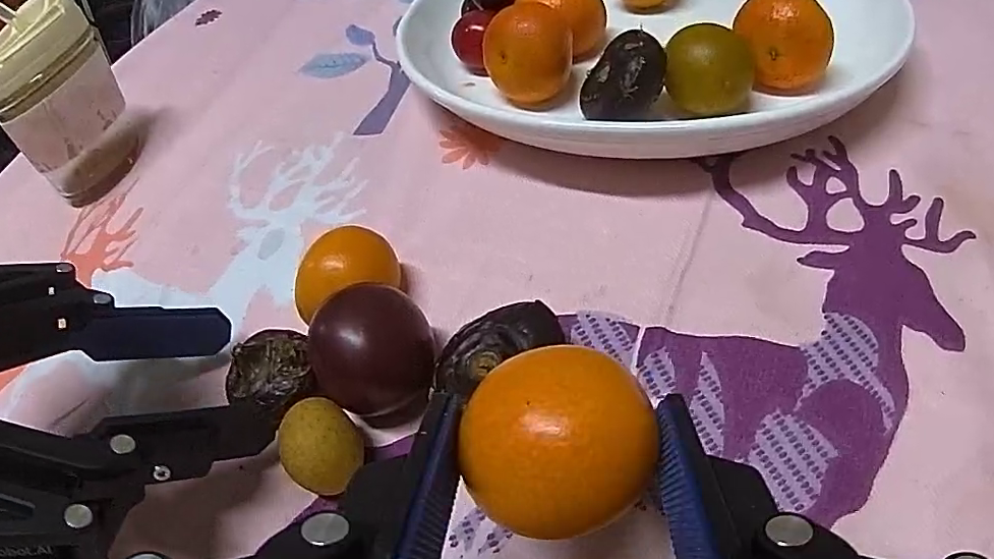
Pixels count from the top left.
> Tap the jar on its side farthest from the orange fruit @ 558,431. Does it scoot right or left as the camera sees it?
right
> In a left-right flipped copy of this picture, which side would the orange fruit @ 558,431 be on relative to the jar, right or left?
left
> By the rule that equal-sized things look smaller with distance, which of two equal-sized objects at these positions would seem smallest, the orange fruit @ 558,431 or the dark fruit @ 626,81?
the dark fruit
